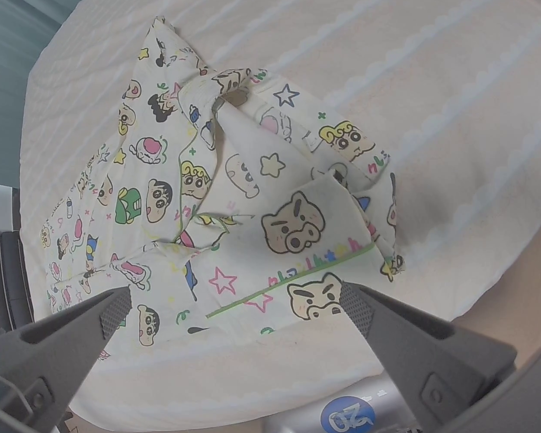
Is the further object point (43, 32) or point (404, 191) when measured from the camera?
point (43, 32)

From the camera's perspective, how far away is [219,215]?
8.80 inches

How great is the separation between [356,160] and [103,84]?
459 millimetres

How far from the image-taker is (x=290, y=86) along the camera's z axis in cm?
20.2

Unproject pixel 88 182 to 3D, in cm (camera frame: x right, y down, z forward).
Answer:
(-28.7, -4.5, 27.9)

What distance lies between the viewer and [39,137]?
398 millimetres

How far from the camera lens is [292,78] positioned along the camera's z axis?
210 mm

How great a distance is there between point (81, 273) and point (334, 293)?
1.203 ft

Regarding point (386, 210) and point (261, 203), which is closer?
point (386, 210)

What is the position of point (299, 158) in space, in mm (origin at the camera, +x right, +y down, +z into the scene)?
(25, -48, 186)

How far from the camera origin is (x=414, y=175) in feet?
0.581

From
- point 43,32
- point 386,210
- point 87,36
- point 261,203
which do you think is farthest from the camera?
point 43,32

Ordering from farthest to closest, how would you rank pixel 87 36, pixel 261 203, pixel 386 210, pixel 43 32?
pixel 43 32
pixel 87 36
pixel 261 203
pixel 386 210

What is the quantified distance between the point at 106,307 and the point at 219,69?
275 mm

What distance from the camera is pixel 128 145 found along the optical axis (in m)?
0.263

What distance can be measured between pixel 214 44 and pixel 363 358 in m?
0.392

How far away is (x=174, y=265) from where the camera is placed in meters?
0.216

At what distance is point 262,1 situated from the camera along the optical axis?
22.1 cm

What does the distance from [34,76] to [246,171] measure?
119.0 centimetres

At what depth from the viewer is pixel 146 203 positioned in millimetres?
244

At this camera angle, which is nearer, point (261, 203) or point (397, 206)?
point (397, 206)

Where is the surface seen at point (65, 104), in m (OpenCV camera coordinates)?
(-0.497, -0.260, 0.356)

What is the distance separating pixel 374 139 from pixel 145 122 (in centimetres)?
27.5
